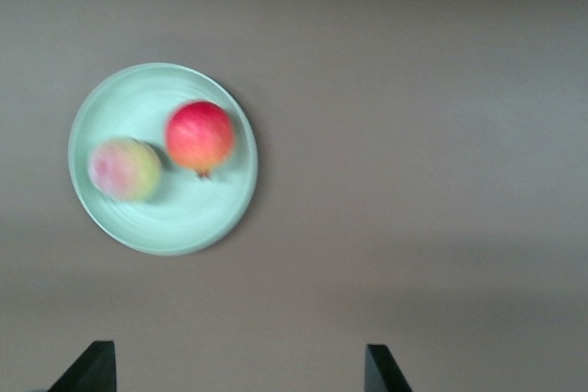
width of the pinkish peach at (x=124, y=170) (centimeters): 8.3
grip width for the red pomegranate at (x=199, y=136) (centimeters): 7.9
farther one between the red pomegranate at (x=199, y=136) and the pale green plate at (x=177, y=213): pale green plate
the pinkish peach at (x=124, y=170) depth from viewpoint (centimeters): 48.1
